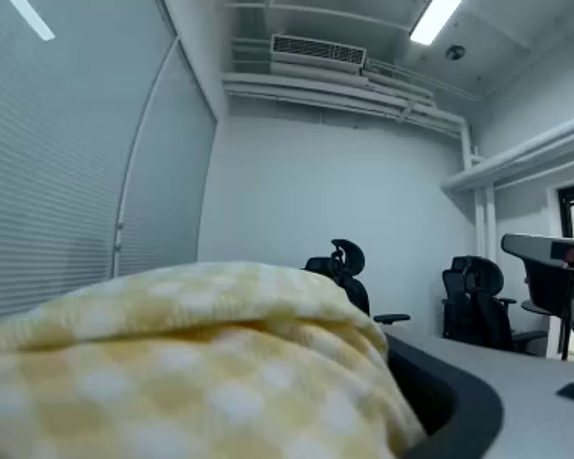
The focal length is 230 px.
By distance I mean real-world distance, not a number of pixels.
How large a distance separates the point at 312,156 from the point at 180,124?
144.0cm

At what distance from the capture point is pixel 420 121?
7.463 feet

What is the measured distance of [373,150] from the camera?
256.5 centimetres

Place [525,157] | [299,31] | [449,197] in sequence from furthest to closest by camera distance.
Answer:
[449,197] → [299,31] → [525,157]

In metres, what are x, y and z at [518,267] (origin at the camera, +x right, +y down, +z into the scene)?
(2.365, 0.455, 1.651)

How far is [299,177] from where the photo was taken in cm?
249.8

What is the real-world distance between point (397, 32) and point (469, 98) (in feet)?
4.000

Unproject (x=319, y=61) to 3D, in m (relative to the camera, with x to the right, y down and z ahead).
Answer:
(0.260, -1.650, 1.925)

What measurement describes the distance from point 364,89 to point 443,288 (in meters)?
2.520

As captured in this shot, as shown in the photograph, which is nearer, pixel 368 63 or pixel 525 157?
pixel 525 157

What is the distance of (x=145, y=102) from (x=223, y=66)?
136.0 centimetres

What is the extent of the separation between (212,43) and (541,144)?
298.0 centimetres

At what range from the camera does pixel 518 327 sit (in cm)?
160.5

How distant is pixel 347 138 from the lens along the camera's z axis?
2.586 m

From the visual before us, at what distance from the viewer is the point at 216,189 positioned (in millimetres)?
2392

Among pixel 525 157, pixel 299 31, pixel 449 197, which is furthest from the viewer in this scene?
pixel 449 197

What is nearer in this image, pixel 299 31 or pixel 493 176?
pixel 493 176

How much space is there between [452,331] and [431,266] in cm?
84.1

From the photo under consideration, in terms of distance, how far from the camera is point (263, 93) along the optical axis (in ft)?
7.479

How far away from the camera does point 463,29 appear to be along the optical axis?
1428mm

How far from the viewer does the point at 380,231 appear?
2.429 meters

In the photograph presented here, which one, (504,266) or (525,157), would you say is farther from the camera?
(504,266)

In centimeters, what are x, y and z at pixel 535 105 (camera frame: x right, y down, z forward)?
(245.2, -126.4, 129.7)
